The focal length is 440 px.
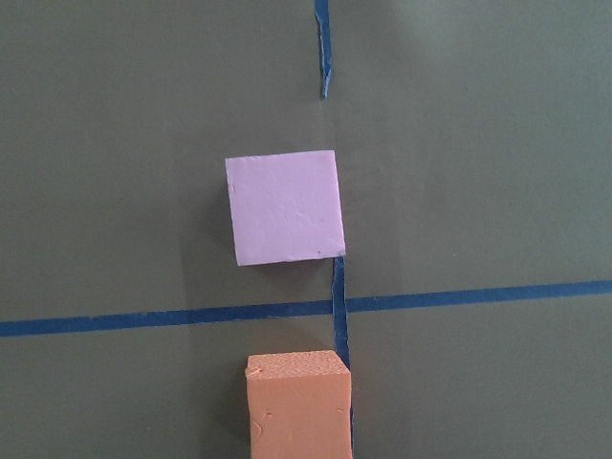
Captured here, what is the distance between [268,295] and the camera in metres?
0.305

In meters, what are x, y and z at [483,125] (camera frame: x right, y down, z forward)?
(0.130, -0.078, 0.327)

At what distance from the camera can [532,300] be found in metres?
0.326

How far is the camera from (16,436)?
28.5cm

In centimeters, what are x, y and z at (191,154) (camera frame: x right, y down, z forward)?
(-7.8, -5.3, 30.3)

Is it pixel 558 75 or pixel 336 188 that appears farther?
pixel 558 75

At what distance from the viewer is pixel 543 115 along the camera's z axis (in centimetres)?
33.2

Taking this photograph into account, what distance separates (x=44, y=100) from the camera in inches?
11.54

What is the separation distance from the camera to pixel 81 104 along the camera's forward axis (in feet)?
0.971

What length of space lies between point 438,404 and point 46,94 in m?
0.342

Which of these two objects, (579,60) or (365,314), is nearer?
(365,314)

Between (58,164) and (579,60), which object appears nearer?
(58,164)

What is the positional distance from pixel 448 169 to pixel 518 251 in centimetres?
8.0

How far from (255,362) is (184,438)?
0.075m

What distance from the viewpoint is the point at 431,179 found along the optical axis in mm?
321

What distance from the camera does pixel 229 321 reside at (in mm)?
302

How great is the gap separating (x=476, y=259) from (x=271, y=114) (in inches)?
7.12

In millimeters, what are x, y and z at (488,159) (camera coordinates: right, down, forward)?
(134, -53, 326)

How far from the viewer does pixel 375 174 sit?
31.7 centimetres

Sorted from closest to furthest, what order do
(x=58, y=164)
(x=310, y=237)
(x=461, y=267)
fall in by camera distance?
1. (x=310, y=237)
2. (x=58, y=164)
3. (x=461, y=267)

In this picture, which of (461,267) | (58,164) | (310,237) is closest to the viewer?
(310,237)

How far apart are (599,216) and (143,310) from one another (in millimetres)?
338

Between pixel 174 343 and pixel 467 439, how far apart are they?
21.7 centimetres
